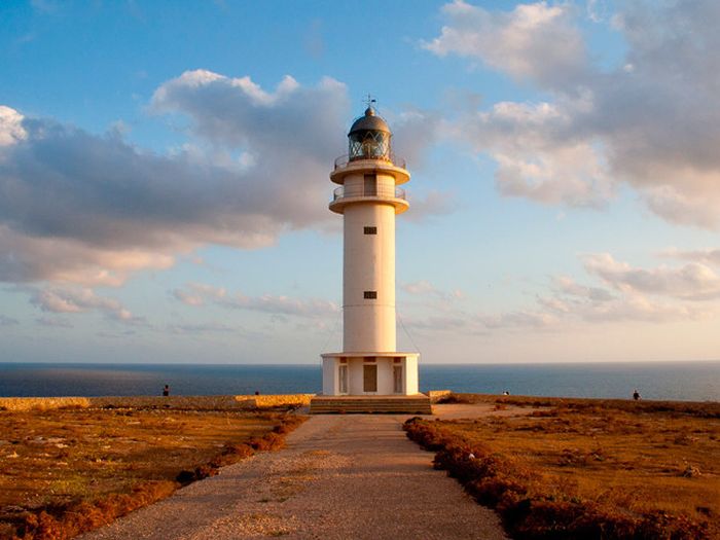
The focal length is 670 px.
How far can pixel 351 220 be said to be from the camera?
1287 inches

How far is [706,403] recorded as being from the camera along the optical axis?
30438 mm

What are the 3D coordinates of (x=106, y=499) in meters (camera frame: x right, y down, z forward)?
(-3.91, 3.54, 10.41)

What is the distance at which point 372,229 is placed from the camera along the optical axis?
106 ft

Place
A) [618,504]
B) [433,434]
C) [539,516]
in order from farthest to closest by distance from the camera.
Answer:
[433,434], [618,504], [539,516]

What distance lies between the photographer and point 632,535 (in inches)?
287

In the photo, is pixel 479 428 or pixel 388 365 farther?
pixel 388 365

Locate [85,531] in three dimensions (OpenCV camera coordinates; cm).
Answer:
(-363, 346, 894)

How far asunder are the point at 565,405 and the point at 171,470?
979 inches

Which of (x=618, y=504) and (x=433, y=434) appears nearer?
(x=618, y=504)

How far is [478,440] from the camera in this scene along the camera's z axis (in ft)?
61.1

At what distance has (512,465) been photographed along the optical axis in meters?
12.7

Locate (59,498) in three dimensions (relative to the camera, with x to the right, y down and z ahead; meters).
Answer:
(-5.01, 3.80, 11.24)

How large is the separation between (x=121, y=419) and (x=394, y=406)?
36.5 feet

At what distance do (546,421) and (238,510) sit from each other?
18524mm

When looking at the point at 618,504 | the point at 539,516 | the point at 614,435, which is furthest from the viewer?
the point at 614,435

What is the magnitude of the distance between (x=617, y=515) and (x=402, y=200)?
25.7 m

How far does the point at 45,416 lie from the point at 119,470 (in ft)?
55.4

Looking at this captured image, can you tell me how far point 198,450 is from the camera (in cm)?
1738

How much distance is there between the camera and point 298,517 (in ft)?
30.5

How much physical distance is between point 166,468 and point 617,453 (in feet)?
35.2

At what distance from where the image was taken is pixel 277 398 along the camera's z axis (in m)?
36.5
